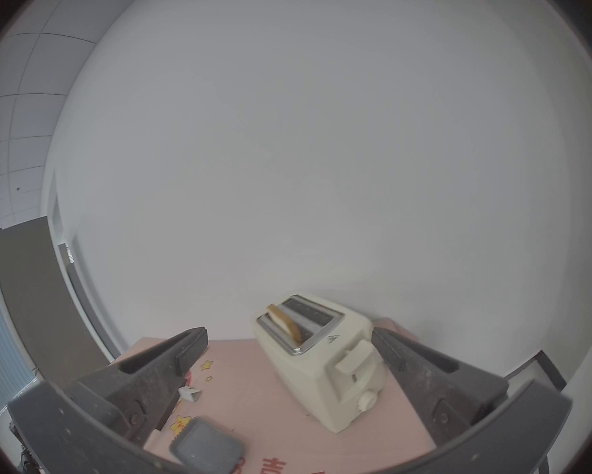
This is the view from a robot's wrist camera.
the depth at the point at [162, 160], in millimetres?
It's roughly 399 mm from the lens.
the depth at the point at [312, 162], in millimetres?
It's roughly 346 mm from the lens.
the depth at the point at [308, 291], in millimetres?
It's roughly 412 mm from the lens.
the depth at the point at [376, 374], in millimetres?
It's roughly 219 mm from the lens.
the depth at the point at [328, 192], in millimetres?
It's roughly 354 mm from the lens.
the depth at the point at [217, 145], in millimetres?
It's roughly 370 mm from the lens.
